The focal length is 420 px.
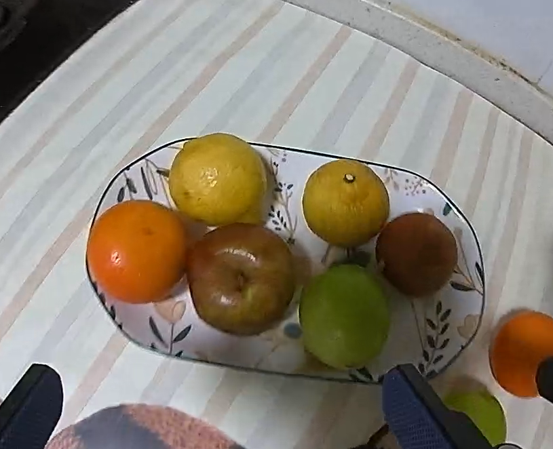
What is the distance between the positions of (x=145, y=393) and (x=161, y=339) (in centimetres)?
4.2

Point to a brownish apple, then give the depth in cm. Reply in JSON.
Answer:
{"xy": [241, 287], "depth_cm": 21.9}

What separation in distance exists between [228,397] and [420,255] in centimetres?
15.1

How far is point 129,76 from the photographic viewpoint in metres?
0.360

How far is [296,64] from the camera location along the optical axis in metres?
0.385

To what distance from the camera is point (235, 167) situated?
0.249m

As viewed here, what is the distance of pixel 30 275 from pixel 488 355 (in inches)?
13.94

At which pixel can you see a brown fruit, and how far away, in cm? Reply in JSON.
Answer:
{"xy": [416, 253], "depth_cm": 24.7}

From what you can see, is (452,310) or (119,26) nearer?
(452,310)

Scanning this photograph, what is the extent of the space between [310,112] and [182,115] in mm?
112

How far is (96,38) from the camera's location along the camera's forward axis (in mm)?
382

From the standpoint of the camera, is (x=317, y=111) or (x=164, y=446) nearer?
(x=164, y=446)

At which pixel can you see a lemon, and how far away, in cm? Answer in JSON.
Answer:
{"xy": [218, 188], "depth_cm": 24.6}

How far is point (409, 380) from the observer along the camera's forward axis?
10.3 centimetres

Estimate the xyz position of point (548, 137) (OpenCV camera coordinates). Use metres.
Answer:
(0.307, -0.100, 0.386)

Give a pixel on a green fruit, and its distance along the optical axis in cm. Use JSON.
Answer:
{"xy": [343, 317], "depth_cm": 22.7}

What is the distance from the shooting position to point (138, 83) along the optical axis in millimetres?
356

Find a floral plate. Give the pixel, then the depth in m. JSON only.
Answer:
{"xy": [445, 324], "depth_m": 0.272}

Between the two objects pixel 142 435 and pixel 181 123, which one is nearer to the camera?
pixel 142 435

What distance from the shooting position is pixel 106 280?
0.739 ft

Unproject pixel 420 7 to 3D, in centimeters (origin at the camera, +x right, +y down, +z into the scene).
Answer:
(15.3, -22.1, 36.9)

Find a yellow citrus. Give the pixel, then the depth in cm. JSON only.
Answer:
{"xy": [347, 202], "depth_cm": 25.5}

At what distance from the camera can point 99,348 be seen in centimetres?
25.4
